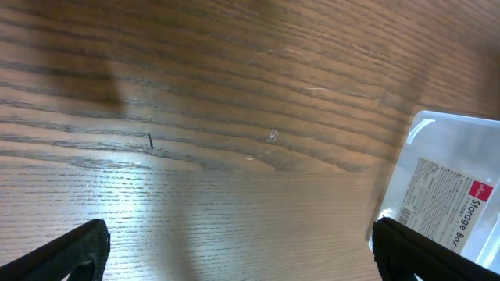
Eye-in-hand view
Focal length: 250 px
Looking down the gripper's axis, how far ahead of the tips is the white label?
A: 9.2 cm
B: 17.9 cm
C: 34.5 cm
D: 4.8 cm
A
Would you say the white label is left or right of the gripper?
A: right
B: left
A
